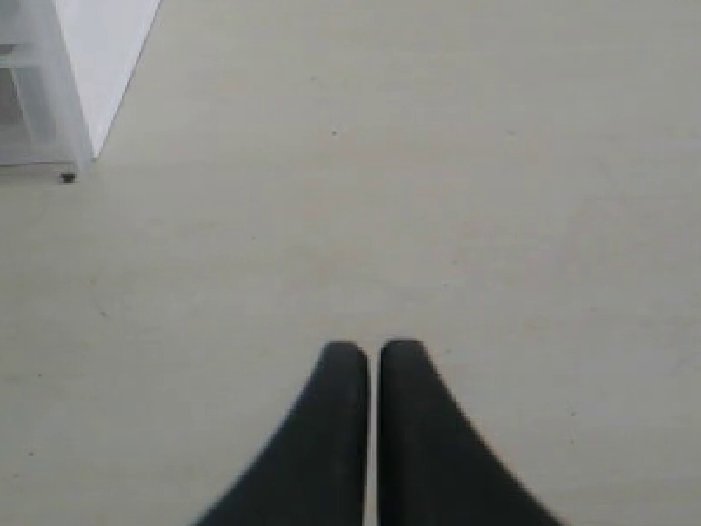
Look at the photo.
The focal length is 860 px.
<question>Is pixel <280, 443> out past 5 centimeters from the camera? Reply YES or NO.</question>
<answer>YES</answer>
<question>Check if pixel <470, 82> is closer to camera than pixel <541, 471>. Reply YES or NO.</question>
<answer>NO</answer>
<question>Say which is more distant from the camera: pixel <503, 215> or pixel <246, 429>. Reply in plain English.</question>
<answer>From the camera's viewpoint, the farther of pixel <503, 215> and pixel <246, 429> is pixel <503, 215>.</answer>
<question>Would you say pixel <500, 40> or pixel <166, 201> is farther from the camera? Reply in plain English.</question>
<answer>Between pixel <500, 40> and pixel <166, 201>, the one lying at greater depth is pixel <500, 40>.</answer>
<question>how far pixel <500, 40> from pixel <280, 443>
I need it in cm. Reply in plain English.</question>
<answer>The straight-line distance between pixel <500, 40> and pixel <280, 443> is 52.8 centimeters.</answer>
<question>If you stretched a string from pixel <246, 429> straight to pixel <166, 201>, how long would it be, in cm? Reply in plain English.</question>
<answer>The distance from pixel <246, 429> to pixel <166, 201> is 15.9 centimeters.</answer>
